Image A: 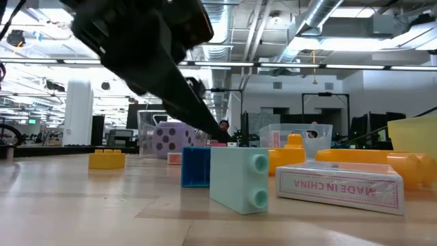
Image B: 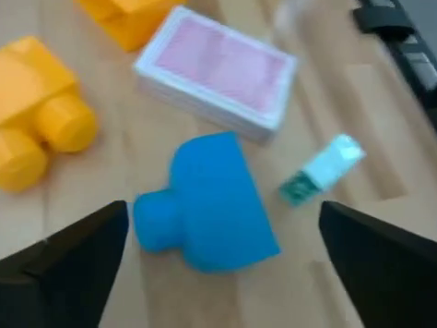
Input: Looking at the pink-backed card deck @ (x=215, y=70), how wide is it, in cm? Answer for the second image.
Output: 9.2 cm
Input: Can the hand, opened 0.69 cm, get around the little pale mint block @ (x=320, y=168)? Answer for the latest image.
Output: Nope
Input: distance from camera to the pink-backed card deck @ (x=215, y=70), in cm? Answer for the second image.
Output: 18.5 cm
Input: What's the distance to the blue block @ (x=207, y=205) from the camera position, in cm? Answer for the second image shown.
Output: 13.3 cm
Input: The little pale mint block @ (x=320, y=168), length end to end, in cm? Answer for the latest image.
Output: 4.9 cm
